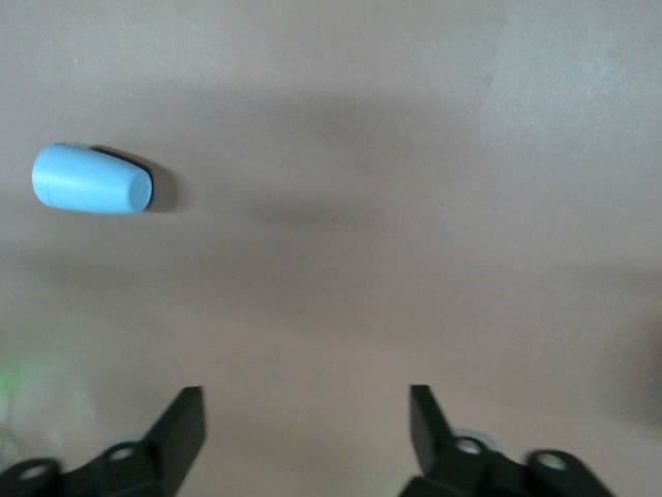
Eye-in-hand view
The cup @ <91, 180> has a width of 8 cm.
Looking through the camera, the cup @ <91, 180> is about 45 cm away.
